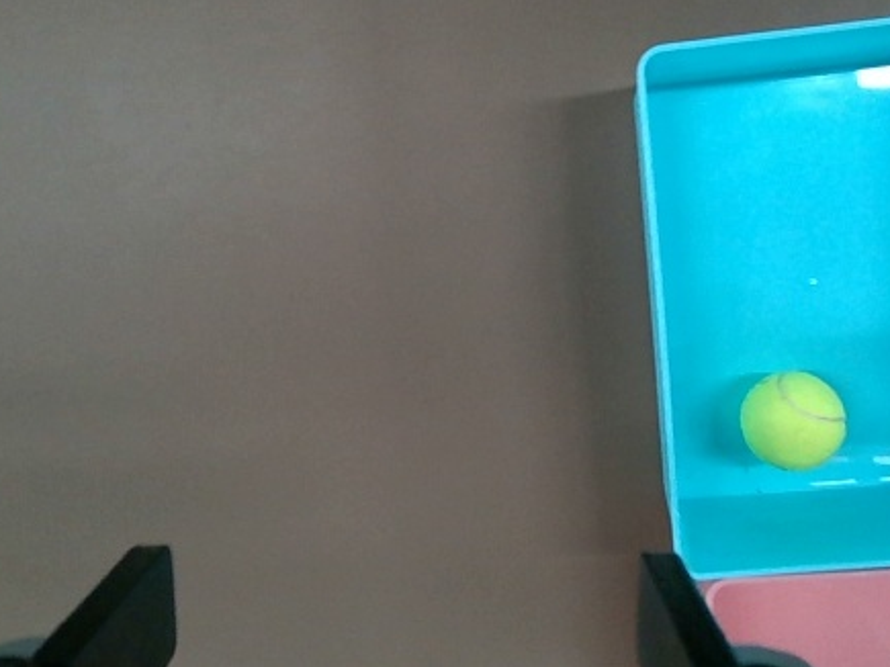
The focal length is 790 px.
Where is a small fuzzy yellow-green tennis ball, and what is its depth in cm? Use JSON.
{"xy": [794, 416], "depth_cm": 52.0}
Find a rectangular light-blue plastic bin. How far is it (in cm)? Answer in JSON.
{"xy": [866, 187], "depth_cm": 54.2}
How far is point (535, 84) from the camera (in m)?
0.553
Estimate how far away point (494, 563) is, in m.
0.596
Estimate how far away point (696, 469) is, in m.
0.574
